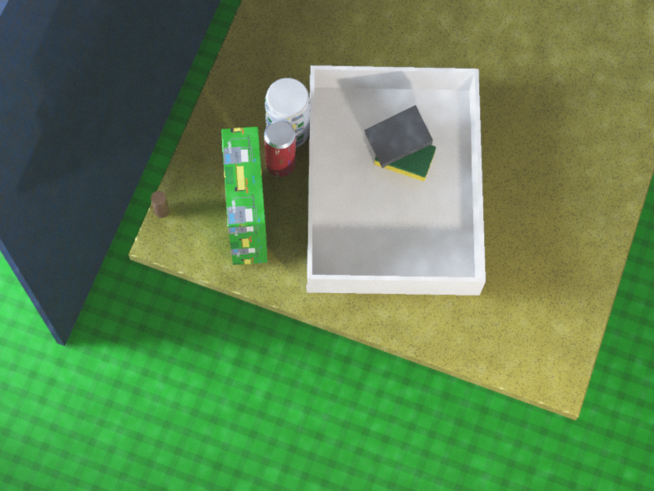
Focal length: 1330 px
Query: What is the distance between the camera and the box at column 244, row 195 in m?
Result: roughly 2.17 m
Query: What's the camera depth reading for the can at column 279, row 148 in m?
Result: roughly 2.27 m
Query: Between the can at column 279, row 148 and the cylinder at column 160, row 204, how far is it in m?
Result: roughly 0.23 m
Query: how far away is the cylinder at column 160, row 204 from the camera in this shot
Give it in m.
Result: roughly 2.30 m
